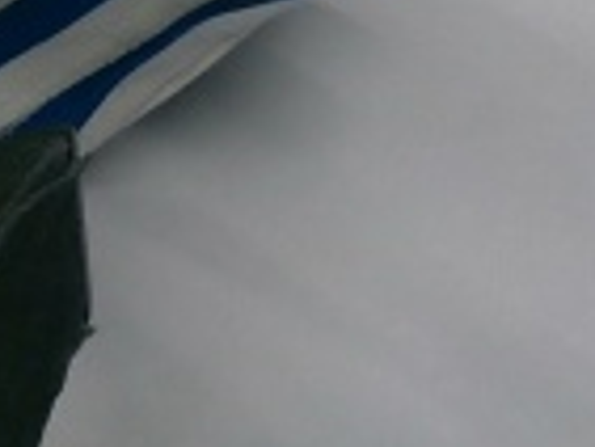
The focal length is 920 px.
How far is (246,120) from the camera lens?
0.20 meters

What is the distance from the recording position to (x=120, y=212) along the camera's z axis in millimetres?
178

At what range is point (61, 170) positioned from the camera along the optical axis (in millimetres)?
92

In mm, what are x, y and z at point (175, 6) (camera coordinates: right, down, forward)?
(-23, -41, 170)

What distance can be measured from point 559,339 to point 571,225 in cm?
3.1

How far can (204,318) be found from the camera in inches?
6.55

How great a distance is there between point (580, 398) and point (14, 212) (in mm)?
119

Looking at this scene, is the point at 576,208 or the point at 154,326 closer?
the point at 154,326

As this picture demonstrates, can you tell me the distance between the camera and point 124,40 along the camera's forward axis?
0.566 ft

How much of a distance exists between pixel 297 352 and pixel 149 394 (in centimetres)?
2.6

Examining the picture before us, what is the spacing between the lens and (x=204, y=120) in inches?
7.81

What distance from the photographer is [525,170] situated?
8.03 inches

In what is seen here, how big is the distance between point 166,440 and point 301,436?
22mm

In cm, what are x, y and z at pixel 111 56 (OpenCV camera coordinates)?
(-3.5, -3.2, 17.4)

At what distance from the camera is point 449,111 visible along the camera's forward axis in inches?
8.37

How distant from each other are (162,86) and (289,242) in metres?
0.04

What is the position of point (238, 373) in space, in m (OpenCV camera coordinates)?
(-0.010, 0.025, 0.160)

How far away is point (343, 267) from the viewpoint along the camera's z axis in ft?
0.58
